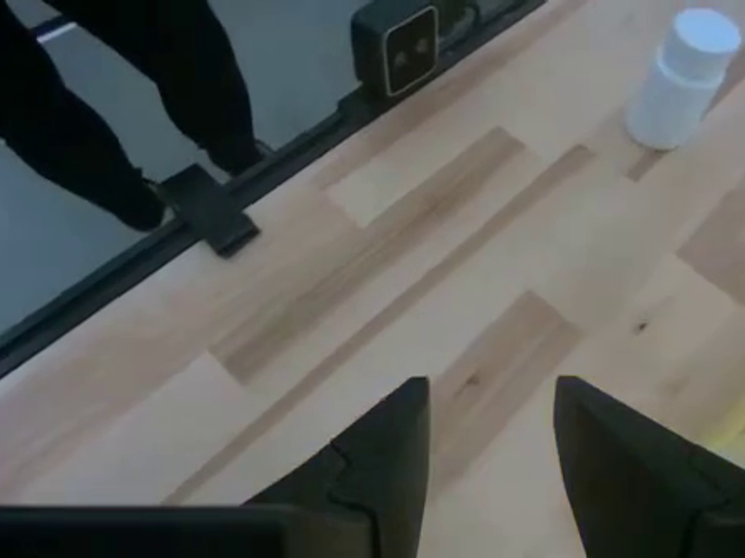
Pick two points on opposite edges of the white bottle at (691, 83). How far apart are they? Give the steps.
Actual size ≈ 3.7 cm
Opposite edges: (654, 64), (713, 95)
Apparent size = √((713 - 654)² + (95 - 64)²) = 67 px
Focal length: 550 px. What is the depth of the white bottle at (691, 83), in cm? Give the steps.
Depth = focal length × actual size / apparent size = 550 × 3.7 / 67 = 30.4 cm
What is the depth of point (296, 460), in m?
0.240
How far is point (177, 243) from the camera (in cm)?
28.4
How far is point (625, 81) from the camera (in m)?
0.358
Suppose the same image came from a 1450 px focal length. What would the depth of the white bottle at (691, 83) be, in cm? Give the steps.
Depth = focal length × actual size / apparent size = 1450 × 3.7 / 67 = 80.1 cm
